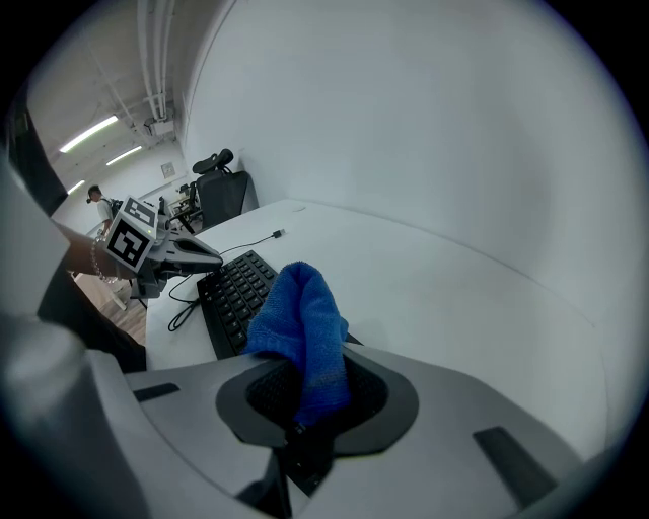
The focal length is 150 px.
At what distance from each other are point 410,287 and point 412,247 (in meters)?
0.118

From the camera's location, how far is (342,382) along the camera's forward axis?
70 millimetres

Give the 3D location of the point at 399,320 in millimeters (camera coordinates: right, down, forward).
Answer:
(99, 72, 178)

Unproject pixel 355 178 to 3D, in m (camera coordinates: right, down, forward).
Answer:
(0.096, -0.253, 0.408)

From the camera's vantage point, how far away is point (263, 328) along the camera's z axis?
87 mm

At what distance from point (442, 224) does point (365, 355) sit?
0.370 metres

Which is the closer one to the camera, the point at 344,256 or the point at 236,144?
the point at 344,256

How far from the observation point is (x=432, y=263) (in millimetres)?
254

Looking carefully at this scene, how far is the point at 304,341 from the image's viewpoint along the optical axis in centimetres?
9.0

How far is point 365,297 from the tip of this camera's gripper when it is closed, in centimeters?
12.8

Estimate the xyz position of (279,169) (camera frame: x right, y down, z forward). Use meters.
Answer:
(-0.197, -0.434, 0.617)

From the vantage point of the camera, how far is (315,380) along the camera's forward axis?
0.070 metres

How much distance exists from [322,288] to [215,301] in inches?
7.69

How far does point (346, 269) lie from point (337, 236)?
11.6 centimetres

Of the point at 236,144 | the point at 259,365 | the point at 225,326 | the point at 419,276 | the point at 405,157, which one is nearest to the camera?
the point at 259,365

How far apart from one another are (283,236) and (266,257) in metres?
0.091

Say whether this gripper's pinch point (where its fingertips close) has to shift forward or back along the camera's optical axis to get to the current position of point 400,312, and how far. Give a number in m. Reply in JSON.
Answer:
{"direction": "forward", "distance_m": 0.081}

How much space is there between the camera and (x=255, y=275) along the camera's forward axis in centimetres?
23.5

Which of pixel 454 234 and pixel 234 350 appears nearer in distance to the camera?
pixel 234 350

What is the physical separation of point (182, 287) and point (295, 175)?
1.819 ft

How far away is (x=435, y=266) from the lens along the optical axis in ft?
0.807

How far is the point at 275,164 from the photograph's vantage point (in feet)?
2.035

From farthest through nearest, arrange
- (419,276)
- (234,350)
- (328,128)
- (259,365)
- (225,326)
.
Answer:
(328,128) → (419,276) → (225,326) → (234,350) → (259,365)

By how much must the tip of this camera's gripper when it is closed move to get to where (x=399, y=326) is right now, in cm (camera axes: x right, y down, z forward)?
(10.3, 2.5, 6.6)

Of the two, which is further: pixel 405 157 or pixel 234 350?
pixel 405 157

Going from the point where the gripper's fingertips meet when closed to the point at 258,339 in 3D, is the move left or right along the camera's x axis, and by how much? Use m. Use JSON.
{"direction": "left", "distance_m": 0.032}

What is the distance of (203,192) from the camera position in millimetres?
944
